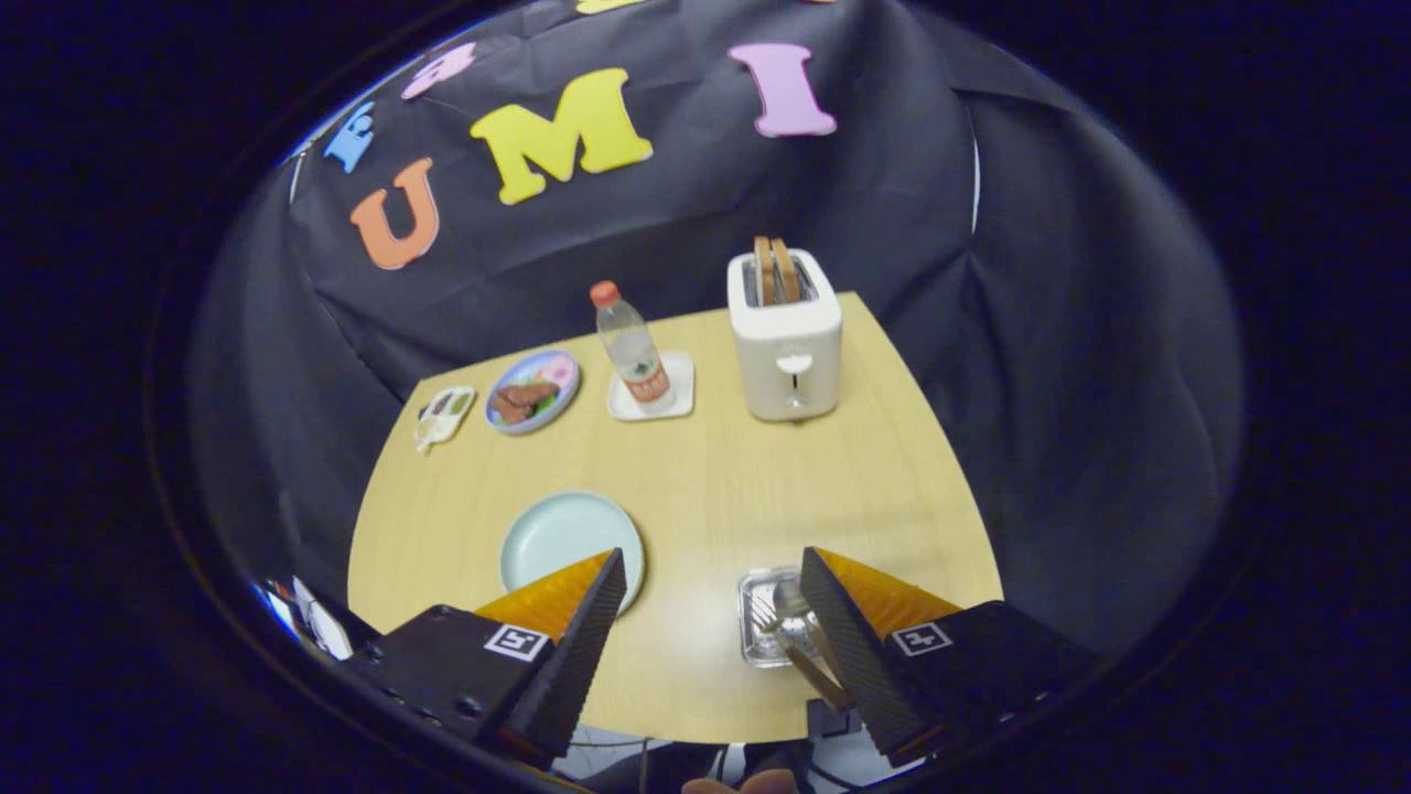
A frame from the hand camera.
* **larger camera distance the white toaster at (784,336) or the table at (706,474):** the table
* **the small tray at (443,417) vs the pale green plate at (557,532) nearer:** the pale green plate
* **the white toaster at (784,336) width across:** 117mm
